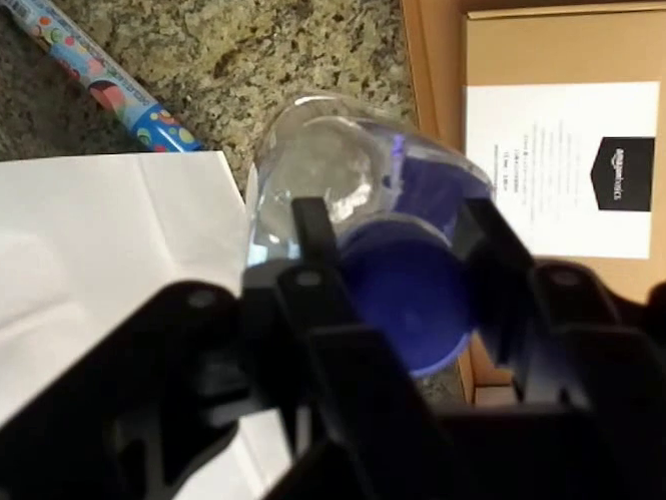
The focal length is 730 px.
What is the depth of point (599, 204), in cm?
53.0
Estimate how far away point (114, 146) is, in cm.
65.3
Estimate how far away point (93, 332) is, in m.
0.363
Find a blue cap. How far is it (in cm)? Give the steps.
Pixel: (402, 269)
Edges: (364, 225), (457, 355)
Apparent span = sqrt((457 - 364)^2 + (355 - 225)^2) = 160 px
True span ≈ 3.2 cm
Distance from the camera = focal length * true span / apparent span = 730 * 3.2 / 160 = 14.6 cm
